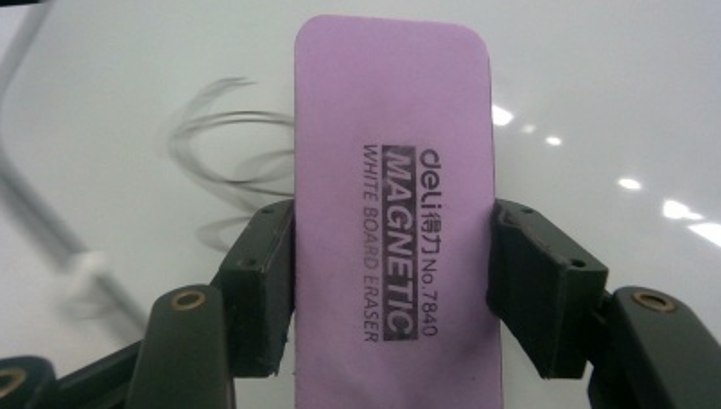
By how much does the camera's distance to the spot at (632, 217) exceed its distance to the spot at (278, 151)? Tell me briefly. It's 2.4 cm deeper.
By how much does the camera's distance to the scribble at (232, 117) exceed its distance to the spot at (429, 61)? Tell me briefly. It's 6.0 cm deeper.
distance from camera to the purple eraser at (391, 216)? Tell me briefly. Maybe 8.7 cm.
